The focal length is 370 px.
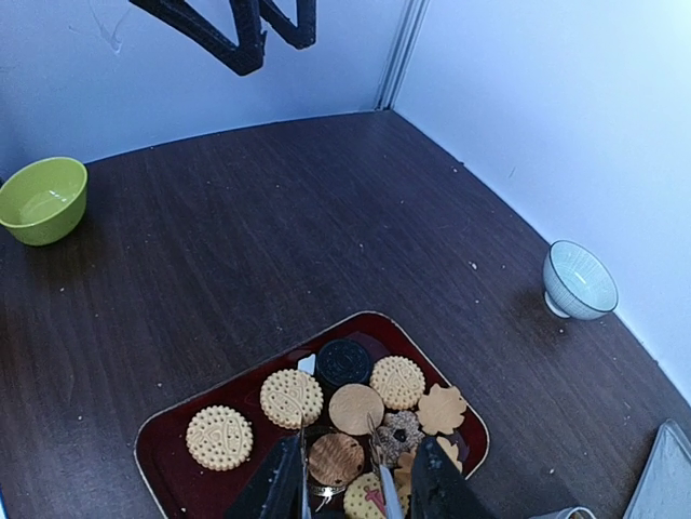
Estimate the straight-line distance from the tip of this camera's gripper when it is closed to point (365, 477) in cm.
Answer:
17.6

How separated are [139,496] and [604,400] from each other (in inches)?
18.27

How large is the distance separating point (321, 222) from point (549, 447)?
1.123ft

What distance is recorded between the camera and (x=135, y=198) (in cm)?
37.1

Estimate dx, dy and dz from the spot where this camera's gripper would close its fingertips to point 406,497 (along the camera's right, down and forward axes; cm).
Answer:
(3.8, 11.9, 13.1)

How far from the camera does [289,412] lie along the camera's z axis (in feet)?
0.825

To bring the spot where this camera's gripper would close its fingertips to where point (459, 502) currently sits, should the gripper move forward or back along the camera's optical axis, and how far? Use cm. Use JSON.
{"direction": "back", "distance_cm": 3.3}

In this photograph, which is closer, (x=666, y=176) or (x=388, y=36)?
(x=666, y=176)

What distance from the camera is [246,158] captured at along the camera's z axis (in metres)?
0.468

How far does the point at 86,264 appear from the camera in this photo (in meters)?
0.298

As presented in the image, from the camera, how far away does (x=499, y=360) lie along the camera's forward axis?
13.47 inches

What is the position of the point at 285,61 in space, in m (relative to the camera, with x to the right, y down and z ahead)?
(-0.107, -0.320, 0.535)

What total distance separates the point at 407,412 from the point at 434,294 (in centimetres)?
14.5

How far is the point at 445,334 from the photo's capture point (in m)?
0.350

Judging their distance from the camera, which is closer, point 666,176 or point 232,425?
point 232,425

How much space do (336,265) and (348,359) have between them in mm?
115

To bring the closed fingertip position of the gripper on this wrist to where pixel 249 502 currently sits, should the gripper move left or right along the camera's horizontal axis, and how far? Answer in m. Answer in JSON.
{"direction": "left", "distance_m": 0.022}

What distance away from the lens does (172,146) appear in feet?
1.484

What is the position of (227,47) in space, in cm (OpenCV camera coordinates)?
(-6.0, -10.1, 15.0)

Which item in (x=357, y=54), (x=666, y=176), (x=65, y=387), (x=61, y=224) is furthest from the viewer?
(x=357, y=54)

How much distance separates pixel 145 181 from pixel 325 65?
37.2 centimetres

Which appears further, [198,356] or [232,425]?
[198,356]

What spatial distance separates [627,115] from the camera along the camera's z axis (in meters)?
0.376

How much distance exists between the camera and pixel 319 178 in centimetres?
47.1

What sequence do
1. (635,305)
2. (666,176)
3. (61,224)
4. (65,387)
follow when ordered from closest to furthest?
(65,387) → (61,224) → (666,176) → (635,305)

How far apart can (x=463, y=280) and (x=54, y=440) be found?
43.1 cm

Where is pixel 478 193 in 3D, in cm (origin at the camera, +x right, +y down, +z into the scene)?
(20.2, -10.1, 54.9)
